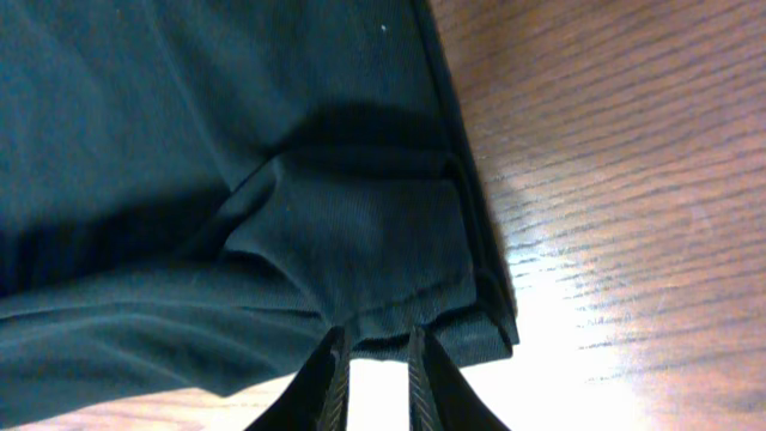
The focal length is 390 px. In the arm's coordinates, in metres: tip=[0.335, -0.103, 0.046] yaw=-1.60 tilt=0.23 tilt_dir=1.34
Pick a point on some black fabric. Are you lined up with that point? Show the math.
Black fabric: pixel (243, 211)
Going straight down, the gripper lands at: (402, 285)
Error right in the picture ≈ -0.065 m
Error up in the picture ≈ 0.012 m
Picture right, in the arm's axes = (cos(yaw), sin(yaw)) = (cos(-1.60), sin(-1.60)) = (-0.029, -1.000)
Picture up, in the arm's axes = (-sin(yaw), cos(yaw)) = (1.000, -0.029)
Move = error right × picture right + error up × picture up = -0.065 × (-0.029, -1.000) + 0.012 × (1.000, -0.029) = (0.014, 0.065) m
Target = tip + move = (0.335, -0.103) + (0.014, 0.065) = (0.349, -0.038) m
Distance to move = √(0.014² + 0.065²) = 0.066 m
Lined up (within 0.02 m)? 0.066 ≥ 0.02, so no
